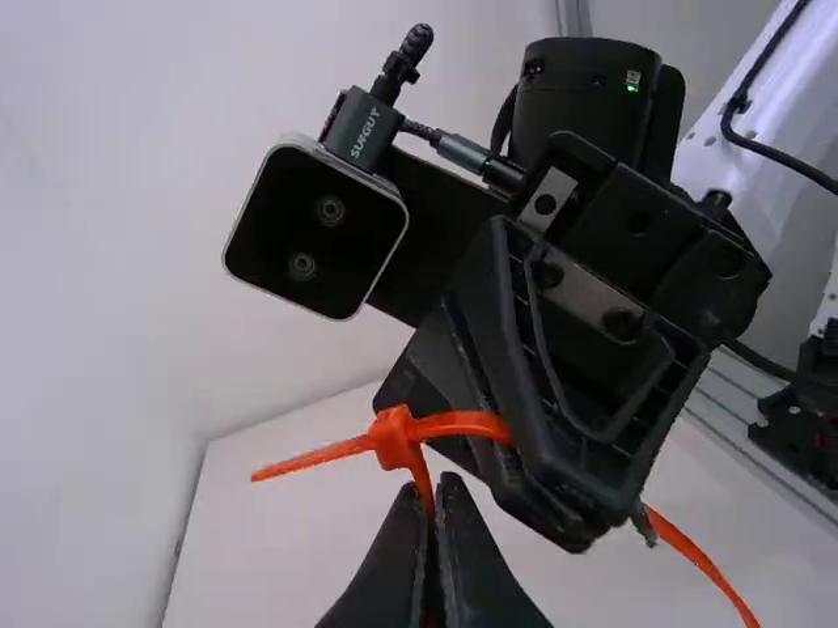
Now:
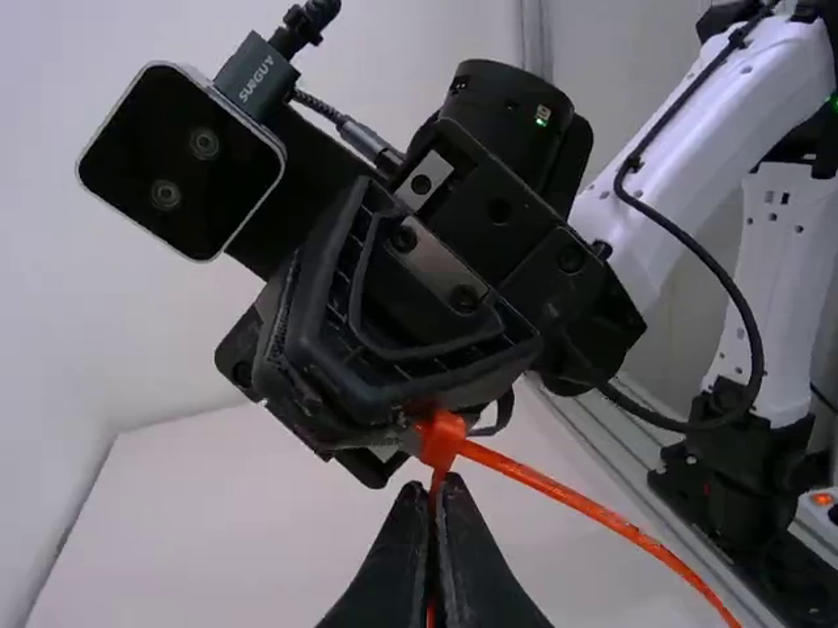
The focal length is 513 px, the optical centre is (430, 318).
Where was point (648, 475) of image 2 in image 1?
[749, 430]
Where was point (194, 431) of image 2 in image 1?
[277, 433]
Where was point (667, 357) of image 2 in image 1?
hidden
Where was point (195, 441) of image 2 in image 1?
[281, 443]
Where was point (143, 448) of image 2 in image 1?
[233, 454]
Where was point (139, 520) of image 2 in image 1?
[243, 523]
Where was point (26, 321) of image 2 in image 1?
[114, 347]
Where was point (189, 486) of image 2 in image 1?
[283, 486]
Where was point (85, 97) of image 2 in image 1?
[136, 125]
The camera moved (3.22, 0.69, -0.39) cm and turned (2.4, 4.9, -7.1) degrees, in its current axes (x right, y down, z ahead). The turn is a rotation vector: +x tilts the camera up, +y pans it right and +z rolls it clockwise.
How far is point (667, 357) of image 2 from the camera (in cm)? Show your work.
Same point in image 1: hidden, so can't triangulate
Estimated depth ≈ 111.0 cm
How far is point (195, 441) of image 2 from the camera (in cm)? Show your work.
Same point in image 1: (281, 443)
Lens distortion: small
Corrected for the turn = (281, 443) rotated by (-2.4, -4.9, 7.1) degrees = (214, 447)
Parallax in x = 214 − 195 = 19 px
Pixels from centre = 214 − 430 = -216 px
Depth = (focal length × move right − pixels from centre × move ahead) ÷ parallax = (513 × 3.22 − (-216) × (-0.39)) ÷ 19 = (1651.86 − 84.24) ÷ 19 = 1567.62 ÷ 19 = 82.5 cm
